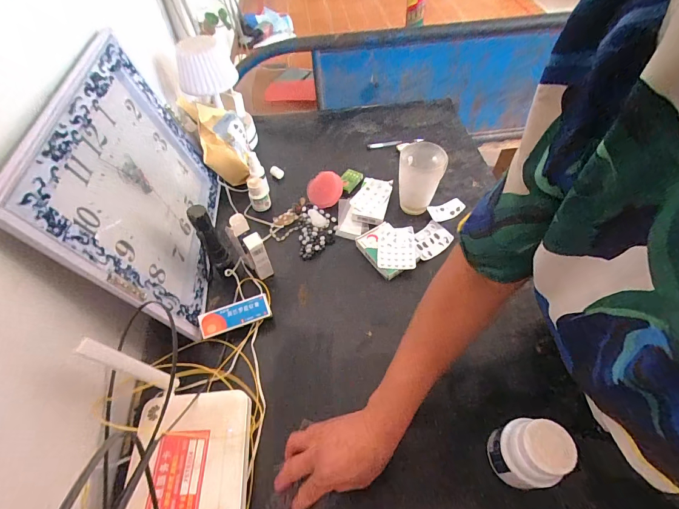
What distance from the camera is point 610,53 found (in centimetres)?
18.2

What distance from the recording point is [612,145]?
0.184 meters

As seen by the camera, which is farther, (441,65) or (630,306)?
(441,65)

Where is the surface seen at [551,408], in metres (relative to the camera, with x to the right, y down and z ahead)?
(0.286, 0.208, 0.463)

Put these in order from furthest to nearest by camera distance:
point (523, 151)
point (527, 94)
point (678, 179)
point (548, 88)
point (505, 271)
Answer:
point (527, 94) > point (505, 271) > point (523, 151) > point (548, 88) > point (678, 179)

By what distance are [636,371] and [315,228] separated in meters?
0.513

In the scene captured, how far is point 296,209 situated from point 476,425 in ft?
1.585

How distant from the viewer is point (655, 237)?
0.626 feet

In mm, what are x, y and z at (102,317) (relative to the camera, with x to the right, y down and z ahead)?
(-306, 82, 442)

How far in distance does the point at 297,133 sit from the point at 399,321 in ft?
1.951

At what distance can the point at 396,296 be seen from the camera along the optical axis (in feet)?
1.917

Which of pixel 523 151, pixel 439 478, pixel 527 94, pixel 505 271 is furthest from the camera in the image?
pixel 527 94

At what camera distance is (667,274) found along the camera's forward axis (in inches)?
7.47

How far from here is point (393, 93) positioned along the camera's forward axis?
3.237 ft

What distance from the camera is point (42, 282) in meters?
0.366

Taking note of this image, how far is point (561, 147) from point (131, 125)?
58.3cm

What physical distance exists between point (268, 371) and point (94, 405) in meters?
0.211

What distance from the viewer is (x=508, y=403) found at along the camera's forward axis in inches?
18.97

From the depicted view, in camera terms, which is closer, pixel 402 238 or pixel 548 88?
pixel 548 88

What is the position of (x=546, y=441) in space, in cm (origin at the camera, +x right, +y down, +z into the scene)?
(21.3, 19.3, 35.3)

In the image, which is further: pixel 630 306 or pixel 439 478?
pixel 439 478

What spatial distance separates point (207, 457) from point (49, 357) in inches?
8.23

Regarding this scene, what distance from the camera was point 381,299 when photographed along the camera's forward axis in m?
0.582
